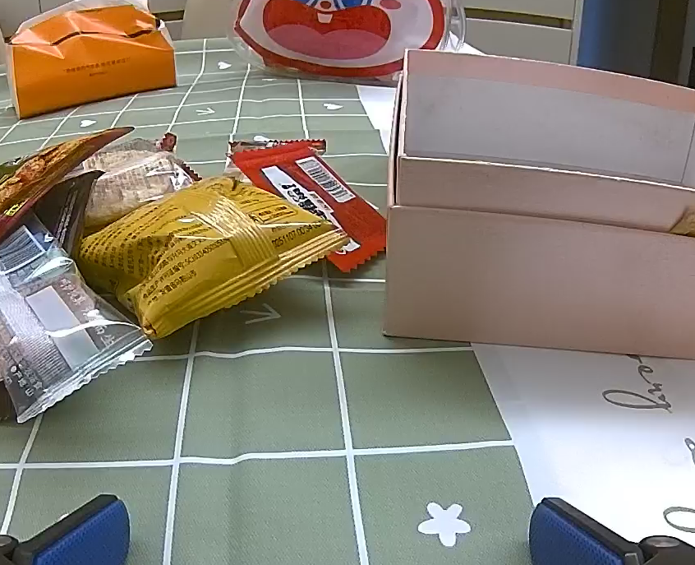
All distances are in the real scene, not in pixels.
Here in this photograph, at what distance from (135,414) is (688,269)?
193 millimetres

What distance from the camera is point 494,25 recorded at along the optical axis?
4.319ft

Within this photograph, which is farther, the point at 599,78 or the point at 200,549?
the point at 599,78

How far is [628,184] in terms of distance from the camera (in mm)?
182

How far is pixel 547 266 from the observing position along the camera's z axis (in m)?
0.199

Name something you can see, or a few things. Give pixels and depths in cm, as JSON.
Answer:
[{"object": "yellow packet", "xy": [207, 248], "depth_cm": 20.6}, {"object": "green checked bench", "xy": [264, 429], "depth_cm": 17.7}, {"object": "open pink box", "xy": [609, 273], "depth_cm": 19.8}]

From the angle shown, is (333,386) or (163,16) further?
(163,16)

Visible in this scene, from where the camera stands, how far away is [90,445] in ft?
0.554

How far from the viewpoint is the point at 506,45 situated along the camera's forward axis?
1340mm

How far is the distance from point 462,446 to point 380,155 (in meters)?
0.245

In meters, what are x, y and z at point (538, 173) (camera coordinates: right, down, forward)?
(0.059, -0.035, 0.184)

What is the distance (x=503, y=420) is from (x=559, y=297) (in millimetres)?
50

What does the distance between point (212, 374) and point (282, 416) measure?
0.103 ft

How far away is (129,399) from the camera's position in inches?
7.35

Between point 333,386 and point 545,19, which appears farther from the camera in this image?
point 545,19

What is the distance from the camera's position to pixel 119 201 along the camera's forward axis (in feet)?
0.885

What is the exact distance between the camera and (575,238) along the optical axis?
0.193 metres

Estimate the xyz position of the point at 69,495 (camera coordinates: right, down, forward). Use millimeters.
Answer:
(-78, 58, 152)
